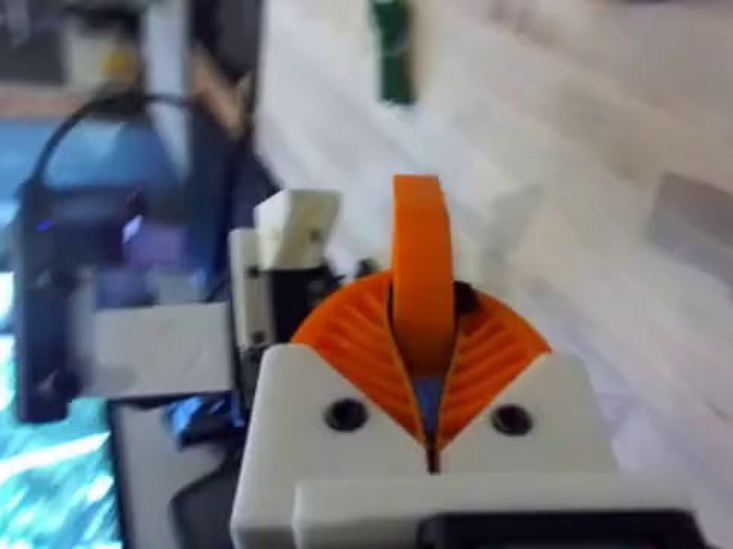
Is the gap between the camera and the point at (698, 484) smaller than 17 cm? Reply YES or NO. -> NO
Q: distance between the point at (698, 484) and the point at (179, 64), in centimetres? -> Roughly 241.8 cm.
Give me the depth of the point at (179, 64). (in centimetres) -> Looks like 230.4 cm.
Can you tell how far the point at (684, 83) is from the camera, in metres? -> 0.266 m, roughly.
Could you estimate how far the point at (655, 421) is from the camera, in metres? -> Depth: 0.301 m.
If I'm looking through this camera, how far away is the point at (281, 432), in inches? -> Its depth is about 5.4 in.
